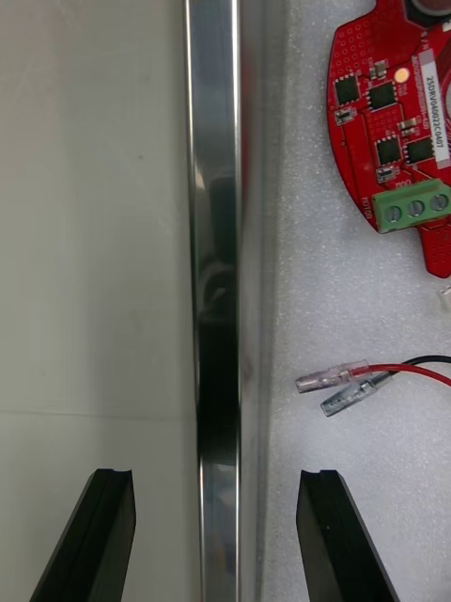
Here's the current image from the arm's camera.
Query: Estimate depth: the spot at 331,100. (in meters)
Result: 0.096 m
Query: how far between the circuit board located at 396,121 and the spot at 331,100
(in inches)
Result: 0.7 in
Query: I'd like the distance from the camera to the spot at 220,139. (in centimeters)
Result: 7.8 cm
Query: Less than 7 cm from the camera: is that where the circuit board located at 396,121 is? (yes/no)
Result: No
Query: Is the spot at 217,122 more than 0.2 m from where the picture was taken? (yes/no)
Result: No
